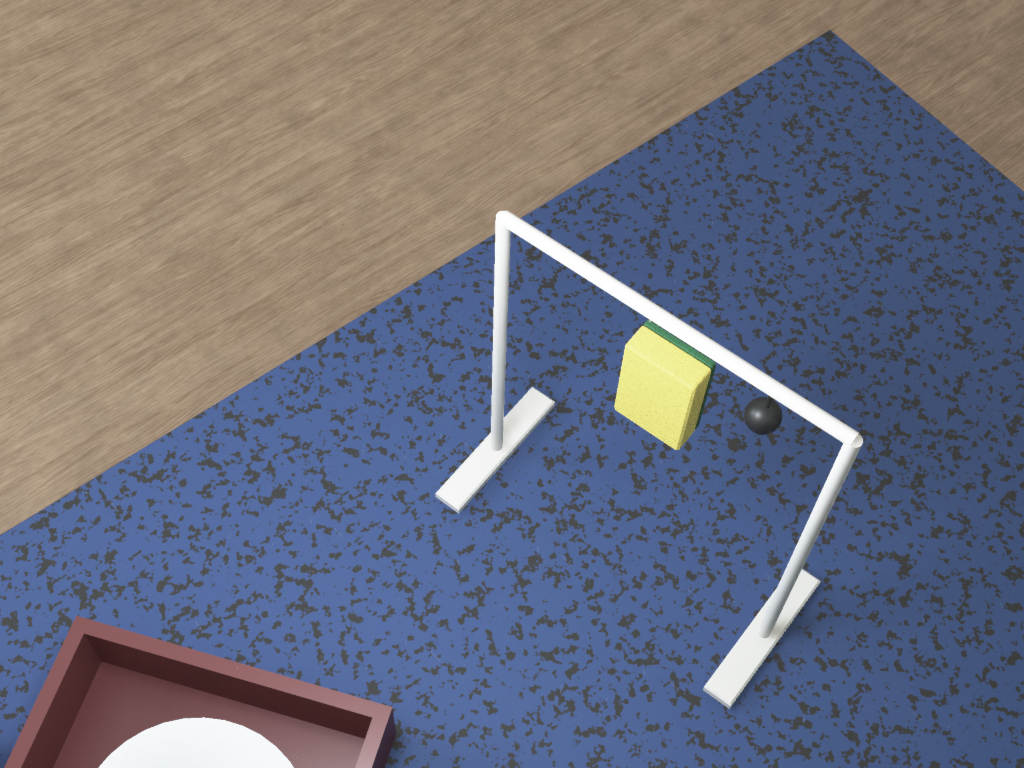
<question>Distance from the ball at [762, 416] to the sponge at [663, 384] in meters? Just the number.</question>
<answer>0.08</answer>
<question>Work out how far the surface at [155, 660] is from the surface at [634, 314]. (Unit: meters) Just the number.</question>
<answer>0.62</answer>
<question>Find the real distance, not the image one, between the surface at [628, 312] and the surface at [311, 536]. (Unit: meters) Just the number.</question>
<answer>0.43</answer>
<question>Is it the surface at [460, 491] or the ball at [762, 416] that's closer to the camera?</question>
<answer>ball at [762, 416]</answer>
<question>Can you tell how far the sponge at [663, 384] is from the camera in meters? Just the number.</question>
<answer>1.11</answer>
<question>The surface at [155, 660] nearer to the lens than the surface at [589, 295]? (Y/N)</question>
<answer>Y</answer>
